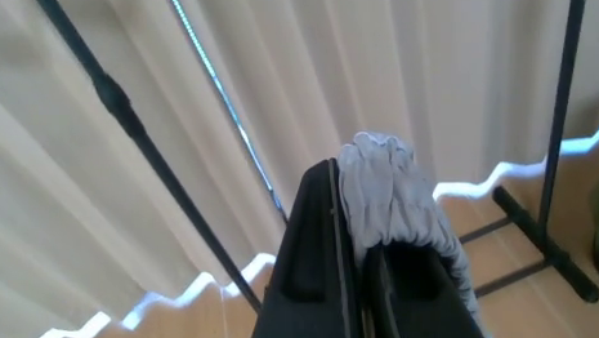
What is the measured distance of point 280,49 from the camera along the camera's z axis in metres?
0.88

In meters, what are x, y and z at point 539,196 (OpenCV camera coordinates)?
(0.689, 0.080, 1.189)

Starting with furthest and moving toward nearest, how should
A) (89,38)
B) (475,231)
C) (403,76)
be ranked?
(475,231)
(403,76)
(89,38)

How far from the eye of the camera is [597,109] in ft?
3.87

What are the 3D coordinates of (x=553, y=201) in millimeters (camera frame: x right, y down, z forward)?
(715, 93, 1162)

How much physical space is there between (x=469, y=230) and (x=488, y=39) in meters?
0.53

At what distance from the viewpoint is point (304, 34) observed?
2.774ft

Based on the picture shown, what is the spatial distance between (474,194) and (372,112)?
46.7 centimetres

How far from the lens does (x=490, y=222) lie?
3.879 feet

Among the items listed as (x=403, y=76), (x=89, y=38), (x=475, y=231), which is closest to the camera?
(x=89, y=38)

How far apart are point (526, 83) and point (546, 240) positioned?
0.41m

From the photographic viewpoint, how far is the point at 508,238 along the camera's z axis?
112.9cm

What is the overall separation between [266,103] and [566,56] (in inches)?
23.31

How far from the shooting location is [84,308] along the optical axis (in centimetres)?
129.2

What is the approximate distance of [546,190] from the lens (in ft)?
3.15

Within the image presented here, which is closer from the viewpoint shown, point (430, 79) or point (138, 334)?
point (430, 79)

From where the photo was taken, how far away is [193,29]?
2.609ft

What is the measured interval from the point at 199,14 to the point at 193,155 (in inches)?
14.29

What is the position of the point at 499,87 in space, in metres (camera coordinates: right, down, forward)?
(0.499, -0.205, 1.054)

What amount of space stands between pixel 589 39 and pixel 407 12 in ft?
1.66

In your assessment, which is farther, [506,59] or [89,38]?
[506,59]

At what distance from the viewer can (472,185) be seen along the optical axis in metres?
1.26

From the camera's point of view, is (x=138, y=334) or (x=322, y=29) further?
(x=138, y=334)
